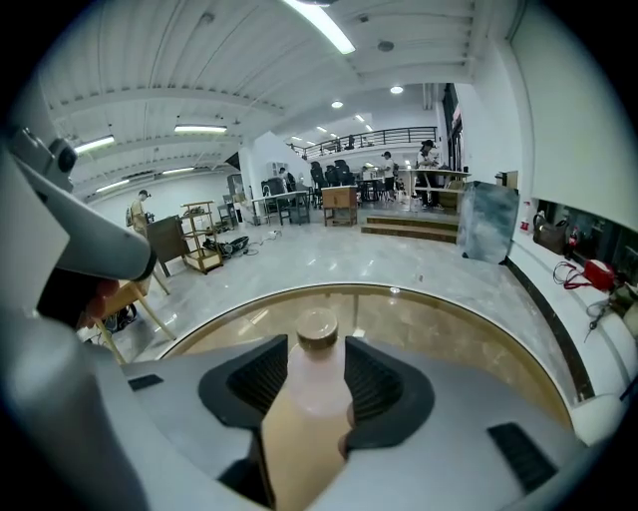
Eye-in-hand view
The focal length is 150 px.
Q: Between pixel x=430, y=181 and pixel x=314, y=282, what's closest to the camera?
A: Pixel x=314, y=282
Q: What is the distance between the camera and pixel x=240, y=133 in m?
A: 3.10m
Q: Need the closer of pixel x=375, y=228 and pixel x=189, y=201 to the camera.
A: Pixel x=375, y=228
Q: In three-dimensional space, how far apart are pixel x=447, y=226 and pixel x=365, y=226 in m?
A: 1.26m
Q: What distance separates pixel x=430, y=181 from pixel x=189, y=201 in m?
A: 7.06m
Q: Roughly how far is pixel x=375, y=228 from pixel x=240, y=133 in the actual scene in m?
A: 4.33m
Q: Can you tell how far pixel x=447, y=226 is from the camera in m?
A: 1.80m
